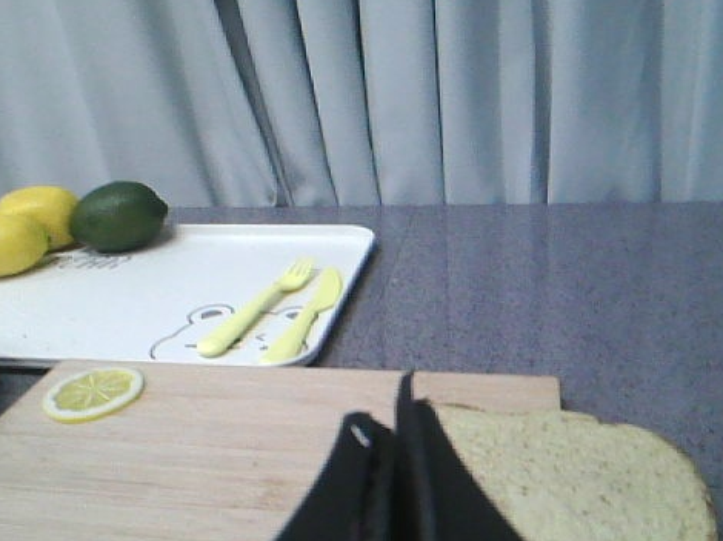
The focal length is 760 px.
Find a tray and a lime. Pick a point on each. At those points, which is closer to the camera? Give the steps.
Tray: at (140, 306), depth ≈ 61.8 cm
Lime: at (120, 215), depth ≈ 70.5 cm
Comparison: 61.8 < 70.5
Closer to the camera: tray
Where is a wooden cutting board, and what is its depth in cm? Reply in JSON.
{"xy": [99, 531], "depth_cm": 36.0}
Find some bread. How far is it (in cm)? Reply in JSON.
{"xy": [602, 498], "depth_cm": 33.1}
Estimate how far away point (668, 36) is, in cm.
70.9
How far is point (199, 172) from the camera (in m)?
0.866
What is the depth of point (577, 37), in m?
0.704
